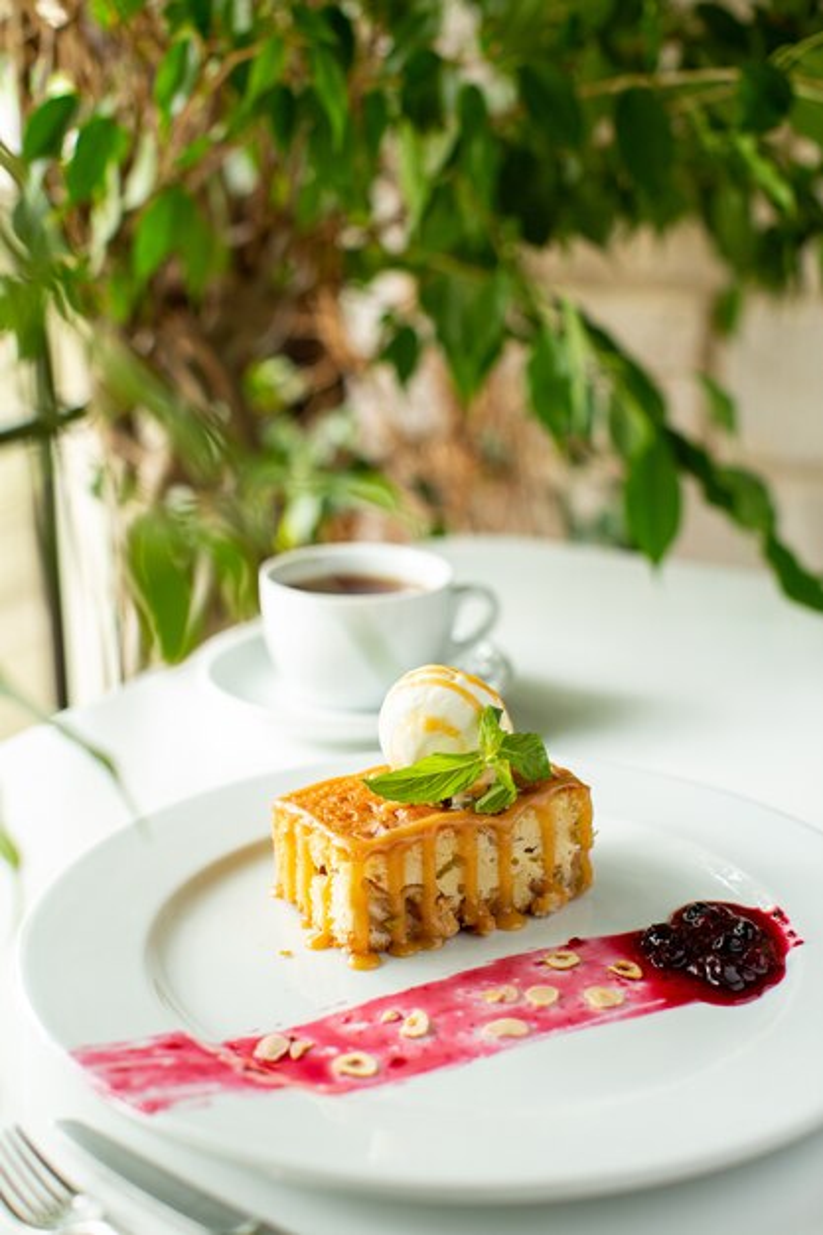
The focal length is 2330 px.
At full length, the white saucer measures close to 0.137 m.
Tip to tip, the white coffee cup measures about 0.104 m.
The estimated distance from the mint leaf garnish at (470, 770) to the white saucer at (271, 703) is 0.235 m.
